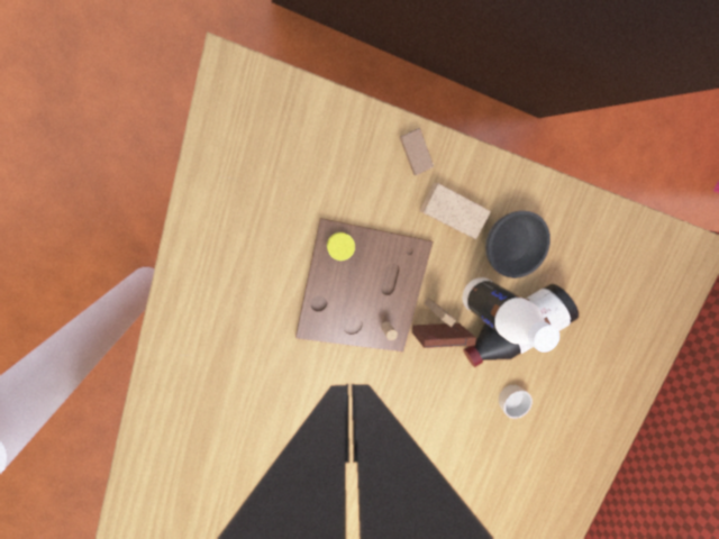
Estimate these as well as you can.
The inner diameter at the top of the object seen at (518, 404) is 0.044 m.
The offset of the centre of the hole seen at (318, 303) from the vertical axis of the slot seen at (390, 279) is 0.100 m.
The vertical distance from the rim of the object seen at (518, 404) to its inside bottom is 0.019 m.
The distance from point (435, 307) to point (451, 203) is 0.137 m.
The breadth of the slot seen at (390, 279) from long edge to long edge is 0.019 m.
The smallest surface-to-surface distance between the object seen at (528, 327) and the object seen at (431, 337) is 0.023 m.
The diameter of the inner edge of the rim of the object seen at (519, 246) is 0.084 m.
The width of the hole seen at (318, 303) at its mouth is 0.022 m.
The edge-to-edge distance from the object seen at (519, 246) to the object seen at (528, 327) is 0.014 m.
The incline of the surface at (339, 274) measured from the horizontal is 0 deg.
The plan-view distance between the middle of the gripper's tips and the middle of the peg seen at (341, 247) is 0.062 m.
